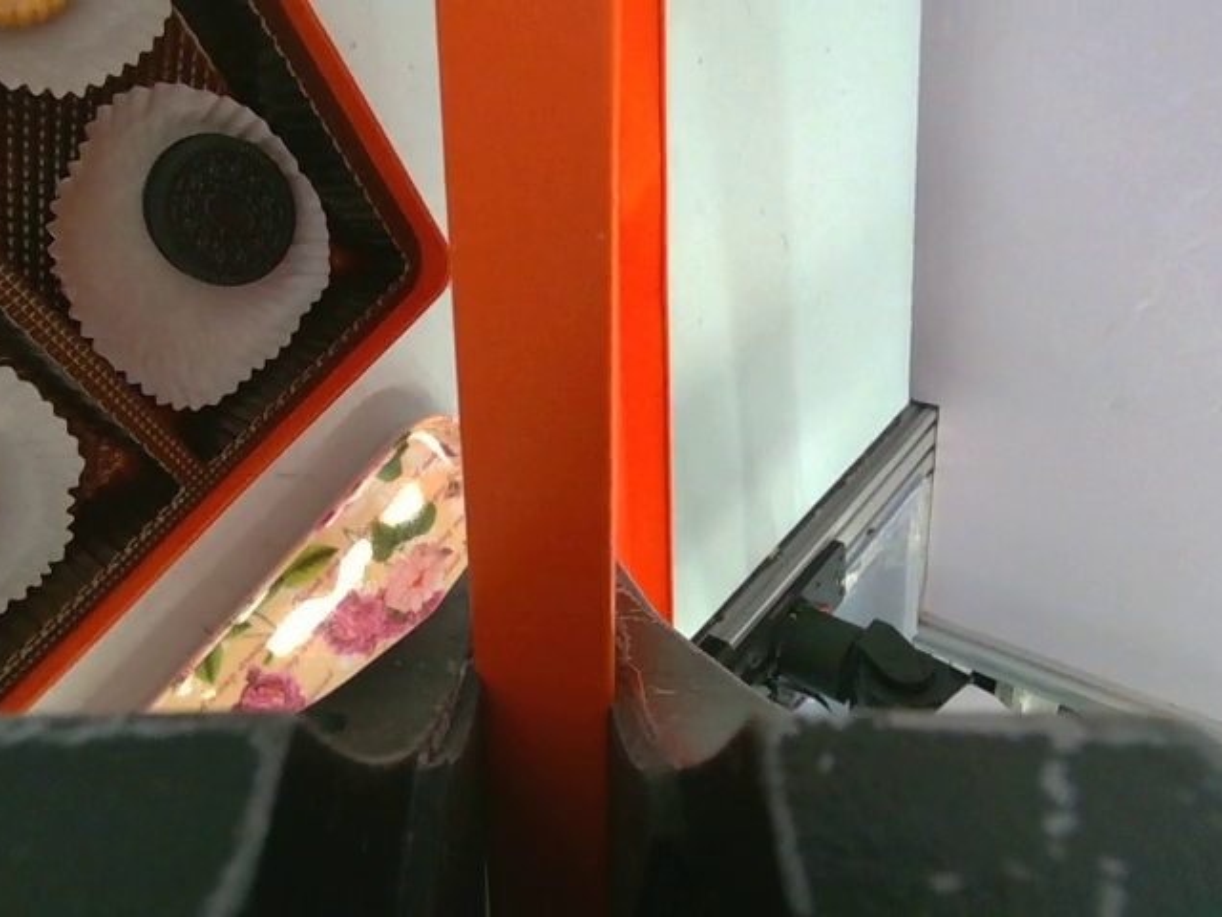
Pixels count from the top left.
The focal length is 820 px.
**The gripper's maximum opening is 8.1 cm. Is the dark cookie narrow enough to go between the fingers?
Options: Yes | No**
Yes

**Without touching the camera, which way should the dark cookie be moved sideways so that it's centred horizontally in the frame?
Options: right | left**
right

